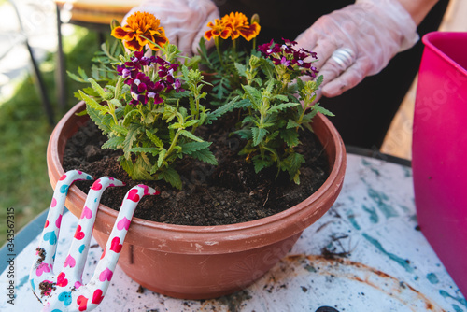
which farther the metal chair leg at pixel (61,66) vs the terracotta flower pot	the metal chair leg
the potted plant distance from viewpoint	548 millimeters
the magenta flower cluster at pixel (145,80) distance from viewpoint	514 millimeters
3D distance between the metal chair leg at pixel (61,66) and the magenta flower cluster at pixel (145,80)	1005 millimeters
